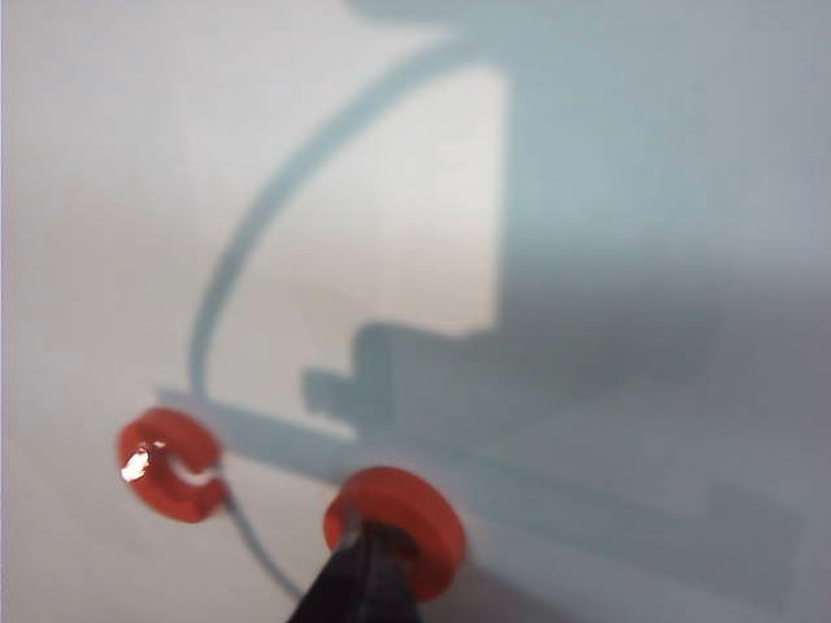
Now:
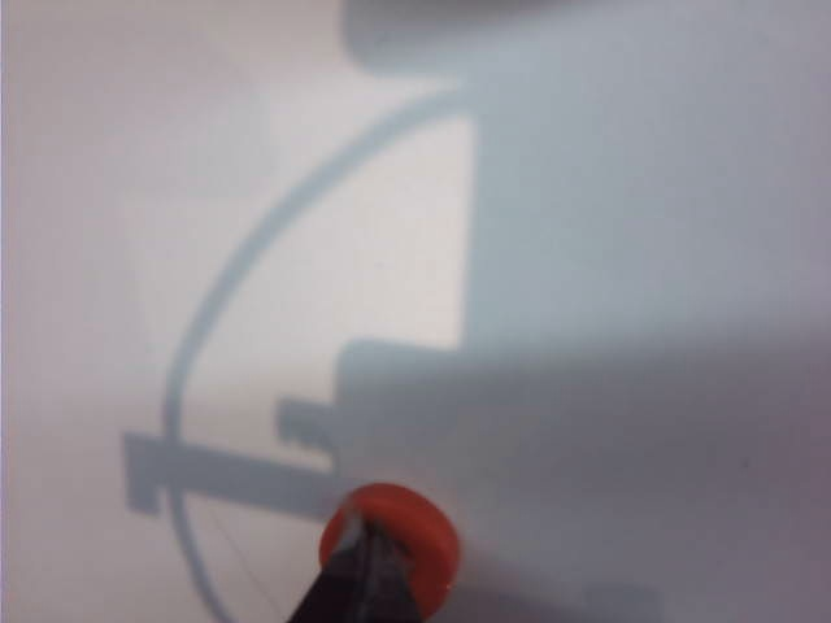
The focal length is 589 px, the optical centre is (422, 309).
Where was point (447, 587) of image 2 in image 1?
moved
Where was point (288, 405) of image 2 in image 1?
moved
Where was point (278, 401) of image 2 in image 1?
moved
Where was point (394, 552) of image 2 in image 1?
on the gripper
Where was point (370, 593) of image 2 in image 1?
on the gripper
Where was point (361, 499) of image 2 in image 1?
moved
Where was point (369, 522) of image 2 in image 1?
on the gripper
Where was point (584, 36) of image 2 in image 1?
out of view
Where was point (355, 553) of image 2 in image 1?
on the gripper
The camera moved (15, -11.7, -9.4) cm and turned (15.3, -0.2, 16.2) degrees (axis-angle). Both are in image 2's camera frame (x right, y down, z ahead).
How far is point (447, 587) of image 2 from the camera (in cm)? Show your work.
Match in image 1: it moved, so can't triangulate
Depth by eye: about 9.9 cm
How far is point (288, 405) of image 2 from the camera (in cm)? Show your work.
Match in image 1: it moved, so can't triangulate
Depth by eye: about 10.7 cm
